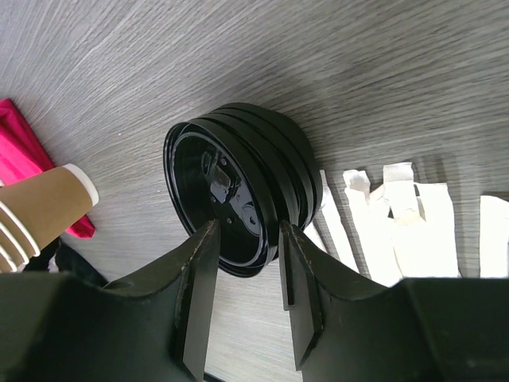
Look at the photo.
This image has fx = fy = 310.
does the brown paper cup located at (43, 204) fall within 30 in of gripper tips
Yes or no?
Yes

